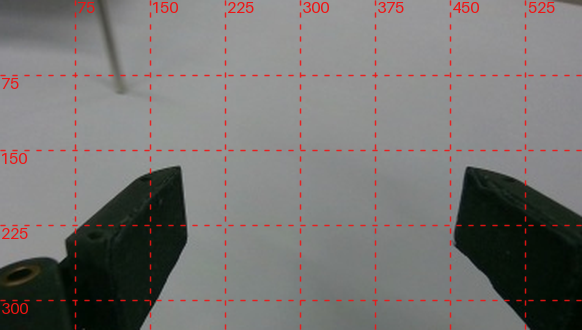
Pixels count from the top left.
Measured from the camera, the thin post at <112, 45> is 22.1 cm away.
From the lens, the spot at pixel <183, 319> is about 13.2 cm away.
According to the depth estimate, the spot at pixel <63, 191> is 17.1 cm from the camera.
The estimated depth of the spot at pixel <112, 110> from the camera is 21.1 cm.
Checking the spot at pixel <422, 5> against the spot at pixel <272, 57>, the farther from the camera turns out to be the spot at pixel <422, 5>.
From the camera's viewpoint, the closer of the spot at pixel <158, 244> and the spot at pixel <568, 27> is the spot at pixel <158, 244>.
